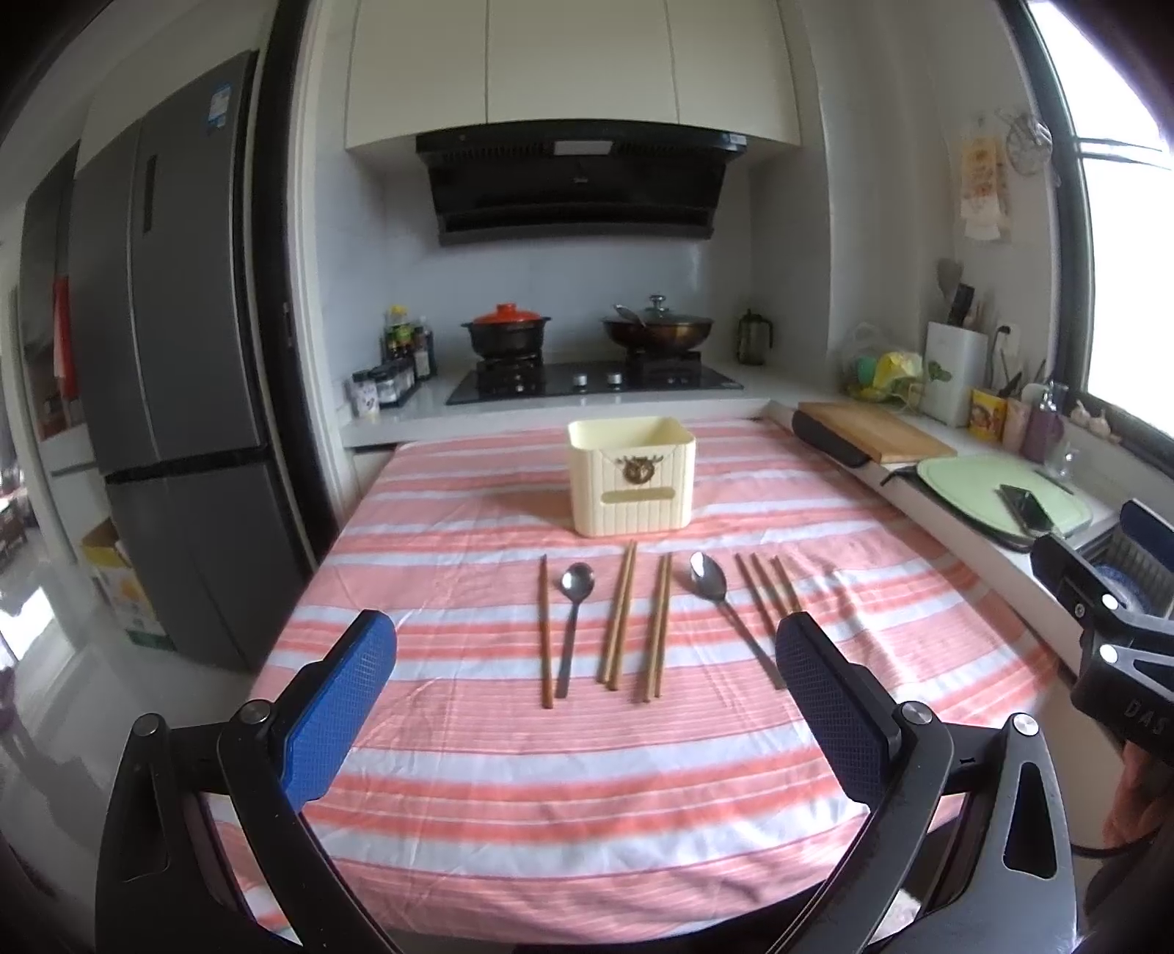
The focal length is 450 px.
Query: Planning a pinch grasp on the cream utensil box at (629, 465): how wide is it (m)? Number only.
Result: 0.159
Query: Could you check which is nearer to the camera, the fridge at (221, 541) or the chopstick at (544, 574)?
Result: chopstick
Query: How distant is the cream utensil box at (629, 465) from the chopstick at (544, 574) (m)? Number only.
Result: 0.168
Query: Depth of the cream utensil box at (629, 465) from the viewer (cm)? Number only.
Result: 55.4
